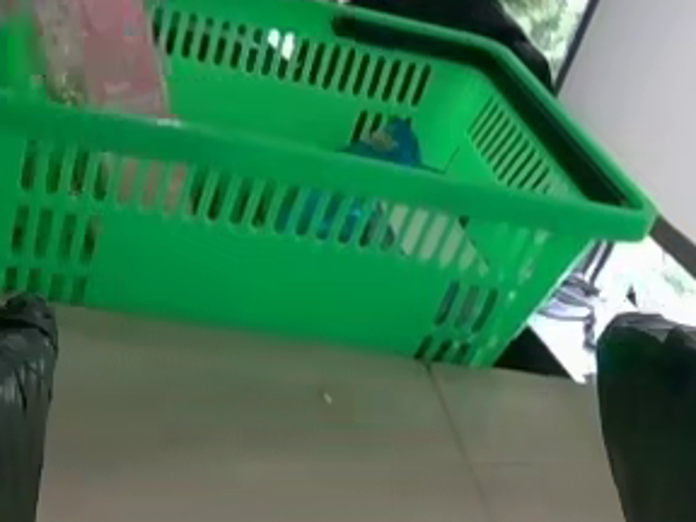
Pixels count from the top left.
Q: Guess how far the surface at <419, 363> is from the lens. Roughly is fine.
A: around 61 cm
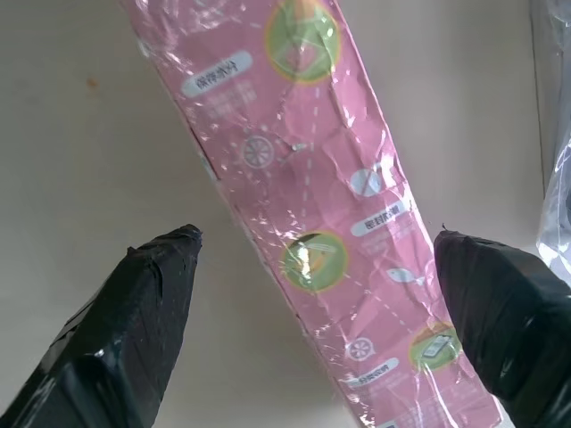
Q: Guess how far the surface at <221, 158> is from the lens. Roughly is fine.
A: around 11 cm
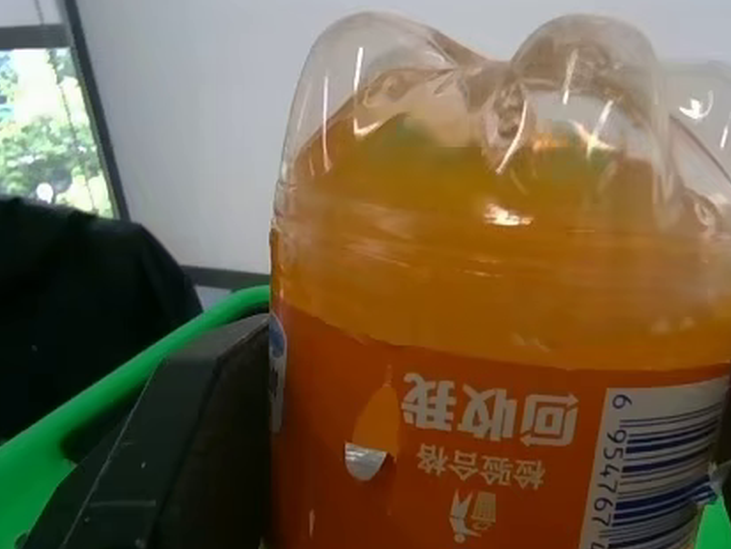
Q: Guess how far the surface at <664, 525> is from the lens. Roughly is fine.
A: around 8 cm
